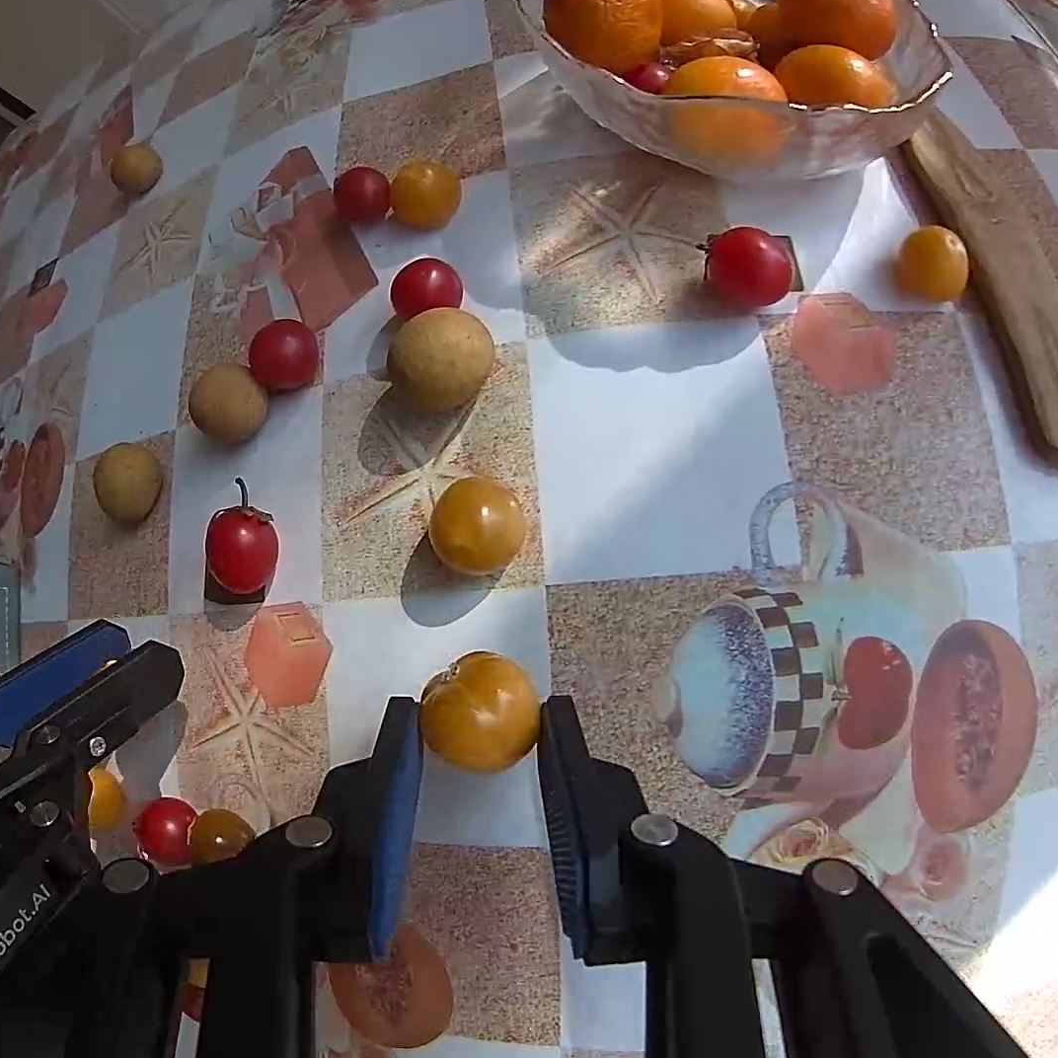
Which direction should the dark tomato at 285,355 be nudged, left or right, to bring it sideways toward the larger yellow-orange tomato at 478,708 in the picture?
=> right
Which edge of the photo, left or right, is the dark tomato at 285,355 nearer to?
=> left
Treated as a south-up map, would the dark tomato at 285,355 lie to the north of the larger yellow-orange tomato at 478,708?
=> no
